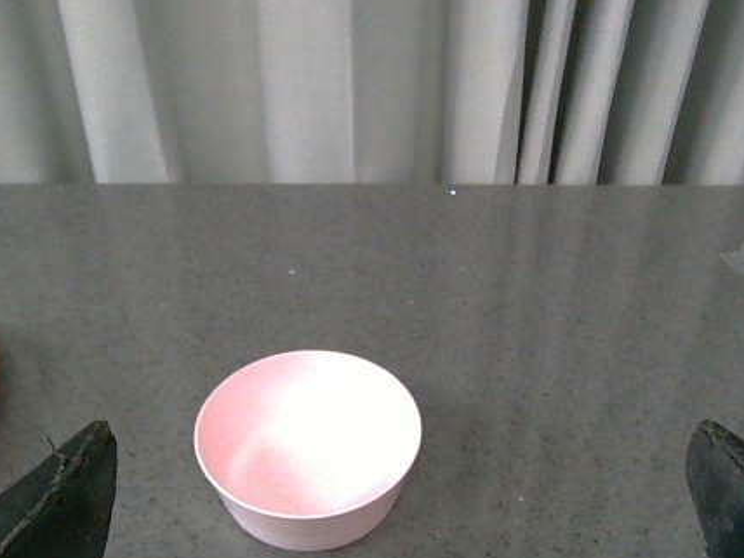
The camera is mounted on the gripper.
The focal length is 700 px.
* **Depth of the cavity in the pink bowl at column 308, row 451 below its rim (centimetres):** 4.1
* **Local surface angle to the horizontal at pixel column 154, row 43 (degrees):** 88
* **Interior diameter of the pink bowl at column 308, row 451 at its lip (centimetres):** 11.4
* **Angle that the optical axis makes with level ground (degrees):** 32
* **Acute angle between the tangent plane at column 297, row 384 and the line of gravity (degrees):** 28
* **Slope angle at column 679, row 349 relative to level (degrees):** 0
